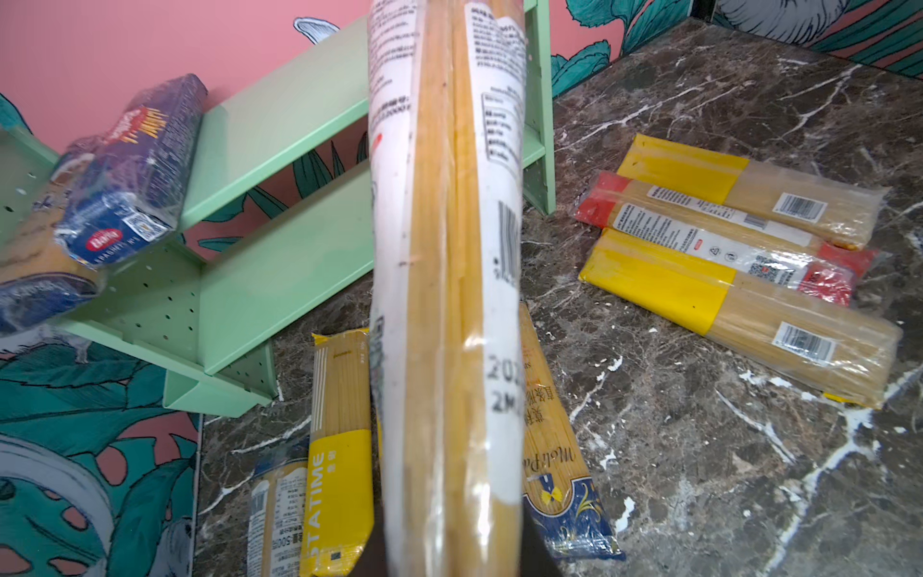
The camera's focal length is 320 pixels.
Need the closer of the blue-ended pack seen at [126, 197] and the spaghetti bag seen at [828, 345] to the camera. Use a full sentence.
The blue-ended pack seen at [126, 197] and the spaghetti bag seen at [828, 345] differ in depth, and the closer of them is the blue-ended pack.
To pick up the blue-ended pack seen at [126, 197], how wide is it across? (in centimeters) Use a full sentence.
The physical width of the blue-ended pack seen at [126, 197] comes out to 8.0 centimeters.
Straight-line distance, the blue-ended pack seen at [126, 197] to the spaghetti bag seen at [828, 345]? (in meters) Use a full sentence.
The vector from the blue-ended pack seen at [126, 197] to the spaghetti bag seen at [828, 345] has a length of 0.579 meters.
